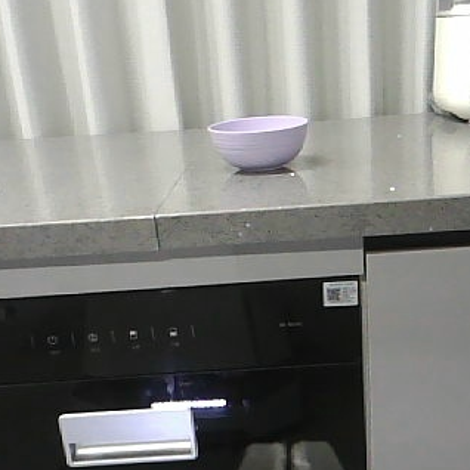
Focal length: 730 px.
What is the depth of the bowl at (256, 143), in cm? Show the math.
Actual size ≈ 11.6 cm
Edge pixels: (213, 143), (303, 143)
Size in pixels = 303 - 213 = 90 px
Depth = focal length · actual size / size in pixels = 730 · 11.6 / 90 = 94.1 cm
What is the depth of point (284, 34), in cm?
131.6
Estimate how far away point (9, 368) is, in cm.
86.9
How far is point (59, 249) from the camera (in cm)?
79.5
